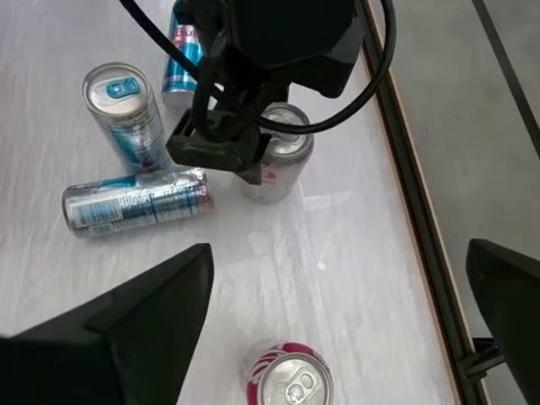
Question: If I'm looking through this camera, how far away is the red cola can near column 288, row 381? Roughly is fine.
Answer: The camera is 0.26m from the red cola can near column 288, row 381.

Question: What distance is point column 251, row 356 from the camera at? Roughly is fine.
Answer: Somewhere near 0.37m.

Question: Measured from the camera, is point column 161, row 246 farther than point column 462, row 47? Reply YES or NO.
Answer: NO.

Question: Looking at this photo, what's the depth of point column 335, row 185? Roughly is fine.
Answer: 0.45m from the camera.

